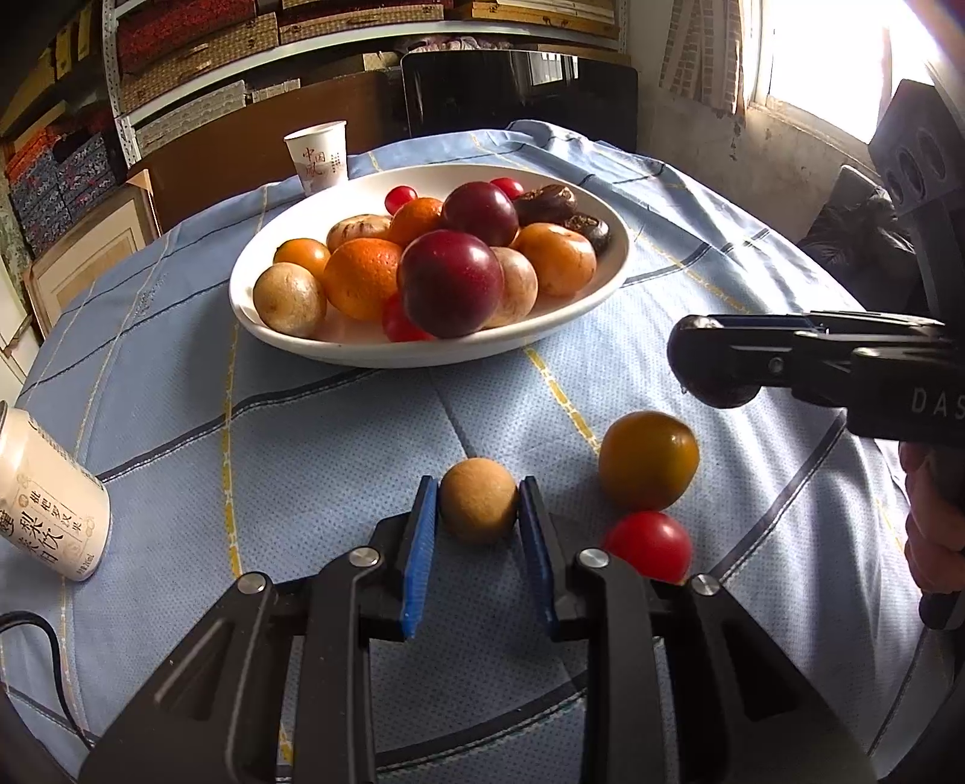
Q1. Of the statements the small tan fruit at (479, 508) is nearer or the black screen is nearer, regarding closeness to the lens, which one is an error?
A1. the black screen is nearer

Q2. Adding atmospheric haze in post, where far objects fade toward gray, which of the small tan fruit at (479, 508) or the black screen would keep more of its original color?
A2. the small tan fruit

